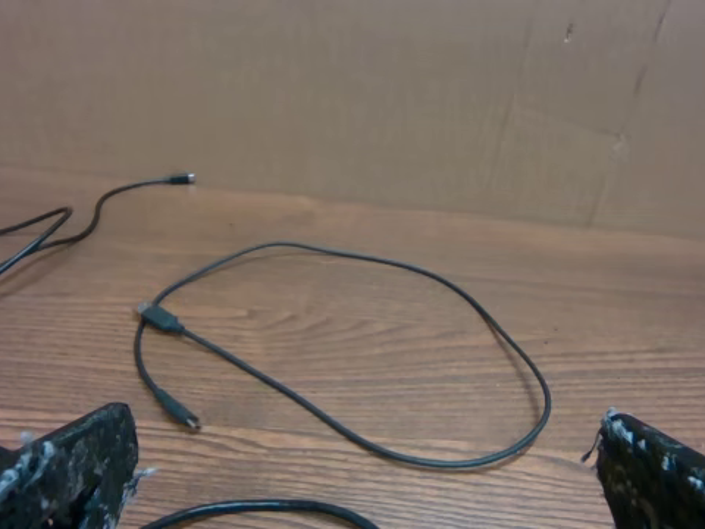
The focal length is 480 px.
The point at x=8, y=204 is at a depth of 52.9 centimetres.
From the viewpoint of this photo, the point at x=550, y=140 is 57.7 centimetres away.
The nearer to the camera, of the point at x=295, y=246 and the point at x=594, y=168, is the point at x=295, y=246.
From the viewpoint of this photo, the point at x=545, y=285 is 47.7 centimetres away.
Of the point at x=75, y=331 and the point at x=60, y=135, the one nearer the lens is the point at x=75, y=331.
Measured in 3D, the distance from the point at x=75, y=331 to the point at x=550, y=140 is 53.8 centimetres.
